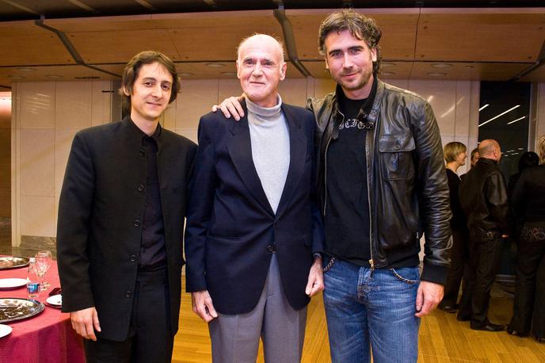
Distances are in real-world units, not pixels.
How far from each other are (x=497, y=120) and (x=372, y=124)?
5.67m

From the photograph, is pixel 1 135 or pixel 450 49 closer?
pixel 450 49

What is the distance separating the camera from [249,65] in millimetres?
1919

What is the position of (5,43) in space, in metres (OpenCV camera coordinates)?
(-3.39, -1.75, 5.88)

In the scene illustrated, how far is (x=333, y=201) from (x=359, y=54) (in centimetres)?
61

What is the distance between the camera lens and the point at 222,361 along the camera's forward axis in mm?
1906

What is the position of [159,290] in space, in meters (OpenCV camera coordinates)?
(-0.48, 0.46, 1.95)

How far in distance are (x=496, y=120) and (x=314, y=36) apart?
10.8 ft

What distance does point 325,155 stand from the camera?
1978 millimetres

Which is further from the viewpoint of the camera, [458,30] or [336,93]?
[458,30]

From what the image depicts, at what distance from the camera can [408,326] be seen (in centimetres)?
185

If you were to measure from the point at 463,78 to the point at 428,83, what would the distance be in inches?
18.8

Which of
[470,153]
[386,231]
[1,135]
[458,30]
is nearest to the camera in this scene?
[386,231]

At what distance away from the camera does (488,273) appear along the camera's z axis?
15.2 ft

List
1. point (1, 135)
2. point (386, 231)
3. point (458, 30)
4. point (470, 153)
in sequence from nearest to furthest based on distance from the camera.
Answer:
point (386, 231) < point (458, 30) < point (470, 153) < point (1, 135)

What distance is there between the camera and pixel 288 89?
7066 mm

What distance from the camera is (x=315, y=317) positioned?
4832 millimetres

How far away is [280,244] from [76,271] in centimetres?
81

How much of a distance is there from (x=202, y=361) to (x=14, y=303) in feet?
5.88

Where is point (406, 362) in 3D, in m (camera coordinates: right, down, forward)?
(0.54, 0.73, 1.86)

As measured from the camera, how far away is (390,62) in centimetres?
568

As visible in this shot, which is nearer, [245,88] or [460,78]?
[245,88]

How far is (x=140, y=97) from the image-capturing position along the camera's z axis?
1.99 m
